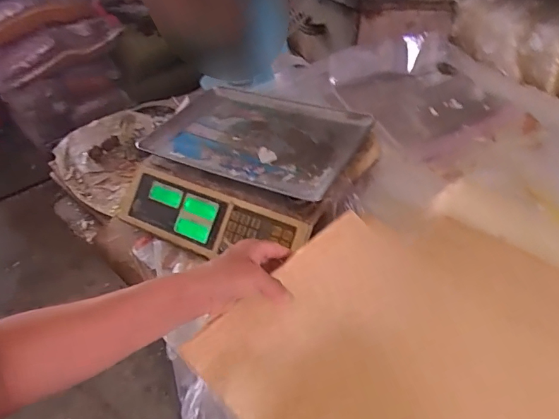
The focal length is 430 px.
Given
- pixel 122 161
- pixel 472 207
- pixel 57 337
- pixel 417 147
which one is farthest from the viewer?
pixel 122 161

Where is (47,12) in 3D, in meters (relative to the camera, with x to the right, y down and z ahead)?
(-0.767, -0.651, 1.423)

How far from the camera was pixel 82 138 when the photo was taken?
1.000 m

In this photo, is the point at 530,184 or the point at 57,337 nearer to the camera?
the point at 57,337

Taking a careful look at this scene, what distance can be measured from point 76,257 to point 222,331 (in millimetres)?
1069

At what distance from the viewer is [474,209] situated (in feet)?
2.166

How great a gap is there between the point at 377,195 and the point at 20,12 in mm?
1309

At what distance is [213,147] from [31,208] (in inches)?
40.12

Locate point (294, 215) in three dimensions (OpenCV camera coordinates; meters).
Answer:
(0.021, 0.008, 0.600)

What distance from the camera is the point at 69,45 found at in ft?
5.044

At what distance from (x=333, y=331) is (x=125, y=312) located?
0.215 m

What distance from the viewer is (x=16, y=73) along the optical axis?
1.460 metres

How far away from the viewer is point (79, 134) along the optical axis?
1.001 metres

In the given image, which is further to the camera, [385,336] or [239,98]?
[239,98]

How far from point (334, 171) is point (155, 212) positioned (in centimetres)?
29.3

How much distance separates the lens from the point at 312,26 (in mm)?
1074

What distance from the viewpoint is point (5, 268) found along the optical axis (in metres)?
1.309

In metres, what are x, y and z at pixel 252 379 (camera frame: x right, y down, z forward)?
(-0.027, 0.169, 0.429)

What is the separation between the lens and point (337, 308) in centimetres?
48.4

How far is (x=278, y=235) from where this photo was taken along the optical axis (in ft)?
1.941

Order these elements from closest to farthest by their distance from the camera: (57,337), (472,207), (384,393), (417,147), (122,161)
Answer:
(57,337) → (384,393) → (472,207) → (417,147) → (122,161)

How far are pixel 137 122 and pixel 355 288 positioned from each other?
0.602 m

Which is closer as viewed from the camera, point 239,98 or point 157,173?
point 157,173
